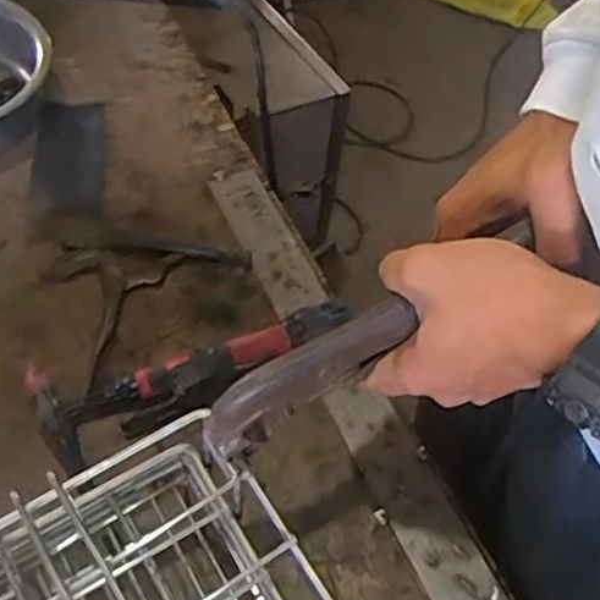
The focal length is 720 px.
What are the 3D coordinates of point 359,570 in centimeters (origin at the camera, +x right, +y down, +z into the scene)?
(4.0, 17.9, 47.9)

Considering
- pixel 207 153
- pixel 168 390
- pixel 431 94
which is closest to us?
pixel 168 390

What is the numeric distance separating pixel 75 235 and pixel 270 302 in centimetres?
17.7

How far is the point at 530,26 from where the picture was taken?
191.3 cm

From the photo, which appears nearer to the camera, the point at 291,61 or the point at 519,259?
the point at 519,259

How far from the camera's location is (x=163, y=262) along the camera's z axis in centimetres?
60.5

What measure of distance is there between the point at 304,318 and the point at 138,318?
130mm

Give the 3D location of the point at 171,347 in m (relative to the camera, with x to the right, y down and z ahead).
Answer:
(-0.097, 0.036, 0.549)

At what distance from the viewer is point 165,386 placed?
526mm

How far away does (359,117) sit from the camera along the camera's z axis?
182.7 cm

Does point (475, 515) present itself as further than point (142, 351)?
No

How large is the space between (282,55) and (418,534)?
622mm

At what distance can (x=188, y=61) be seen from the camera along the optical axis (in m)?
0.753

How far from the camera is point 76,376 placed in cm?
53.5

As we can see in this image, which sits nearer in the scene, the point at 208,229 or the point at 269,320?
the point at 269,320

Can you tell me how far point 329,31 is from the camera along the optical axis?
1.909 m

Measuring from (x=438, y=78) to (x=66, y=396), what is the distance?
1.594 metres

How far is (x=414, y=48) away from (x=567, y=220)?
1.711 metres

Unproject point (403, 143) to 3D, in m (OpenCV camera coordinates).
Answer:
(0.265, -0.399, 1.834)

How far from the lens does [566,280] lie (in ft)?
0.969

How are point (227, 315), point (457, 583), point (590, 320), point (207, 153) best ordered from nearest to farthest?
point (590, 320) < point (457, 583) < point (227, 315) < point (207, 153)

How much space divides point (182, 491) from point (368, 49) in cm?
172.5

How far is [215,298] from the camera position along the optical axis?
588mm
